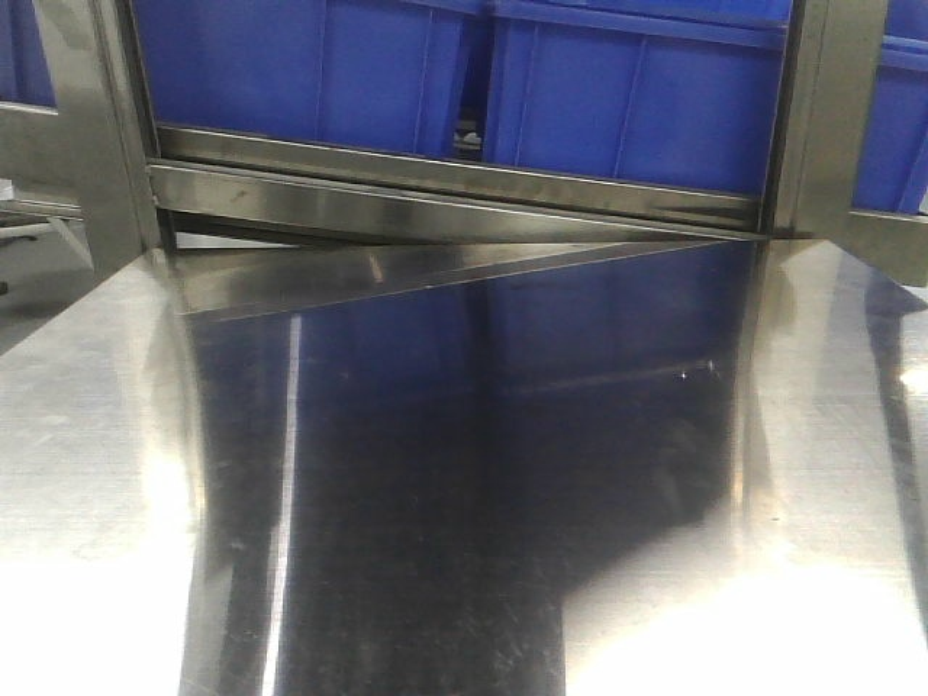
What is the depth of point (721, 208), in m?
0.706
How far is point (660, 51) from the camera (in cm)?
67.6
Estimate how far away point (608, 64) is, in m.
0.682
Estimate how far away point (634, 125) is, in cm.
70.1
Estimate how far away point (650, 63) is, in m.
0.680
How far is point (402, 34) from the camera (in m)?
0.694
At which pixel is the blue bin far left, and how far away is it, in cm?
(25, 70), 69.7 cm
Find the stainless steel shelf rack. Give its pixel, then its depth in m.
(94, 192), 0.638 m
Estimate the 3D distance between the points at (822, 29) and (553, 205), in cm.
26.7
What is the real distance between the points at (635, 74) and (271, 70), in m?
0.354
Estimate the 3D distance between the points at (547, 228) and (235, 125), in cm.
33.4
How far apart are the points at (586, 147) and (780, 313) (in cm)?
25.0
